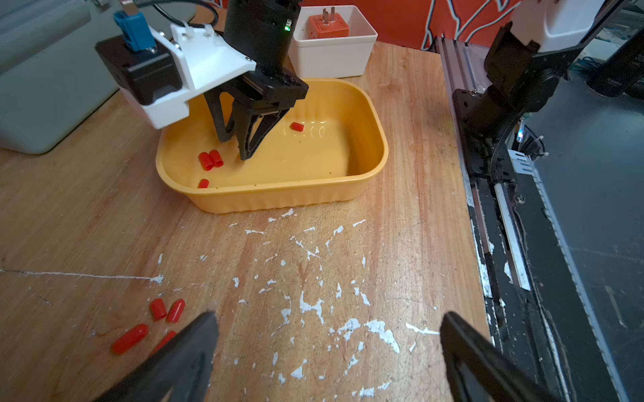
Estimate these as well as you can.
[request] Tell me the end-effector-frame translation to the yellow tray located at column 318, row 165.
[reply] Left by 0.3 in, then down by 0.8 in, then forward by 9.4 in
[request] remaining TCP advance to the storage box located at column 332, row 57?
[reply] Approx. 15.4 in
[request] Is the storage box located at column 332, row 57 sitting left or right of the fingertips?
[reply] Right
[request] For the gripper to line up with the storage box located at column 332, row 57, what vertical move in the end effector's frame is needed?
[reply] Up by 4.3 in
